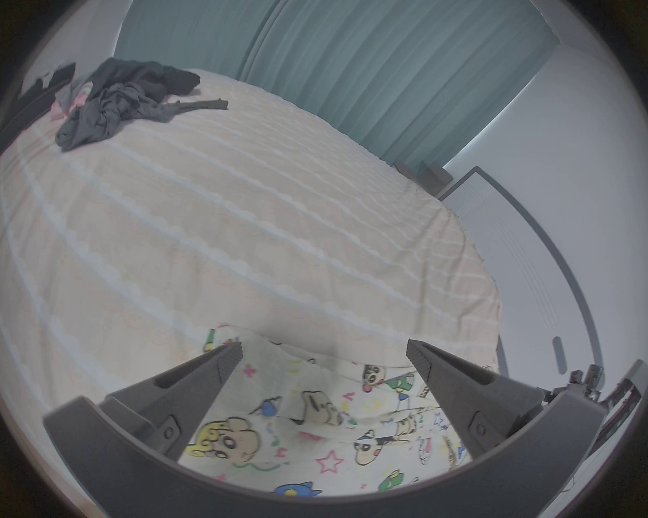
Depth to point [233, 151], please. I'd estimate 283 millimeters.
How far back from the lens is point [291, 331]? 170 millimeters.
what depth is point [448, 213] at Approximately 683 millimeters.
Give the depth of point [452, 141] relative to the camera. I'd say 1097 millimeters.
